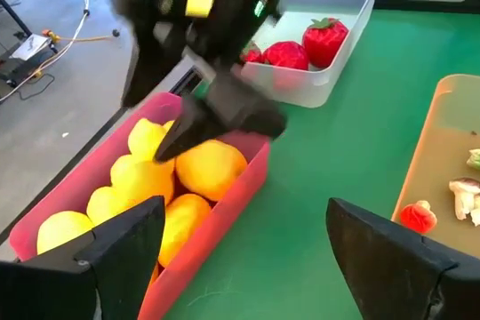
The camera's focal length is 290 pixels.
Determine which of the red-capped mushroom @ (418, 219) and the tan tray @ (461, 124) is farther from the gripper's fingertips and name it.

tan tray

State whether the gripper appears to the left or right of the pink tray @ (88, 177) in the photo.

right

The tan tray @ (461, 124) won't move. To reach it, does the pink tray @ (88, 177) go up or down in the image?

up

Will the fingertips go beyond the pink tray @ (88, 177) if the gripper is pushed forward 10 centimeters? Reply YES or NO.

NO

